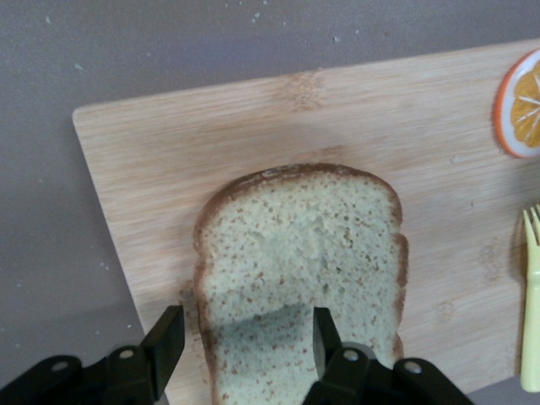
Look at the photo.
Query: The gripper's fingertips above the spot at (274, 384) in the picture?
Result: yes
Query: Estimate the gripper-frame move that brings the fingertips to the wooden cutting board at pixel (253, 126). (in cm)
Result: 0.2 centimetres to the right / 9.6 centimetres up / 0.3 centimetres back
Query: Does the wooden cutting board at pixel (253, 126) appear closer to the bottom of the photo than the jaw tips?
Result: no
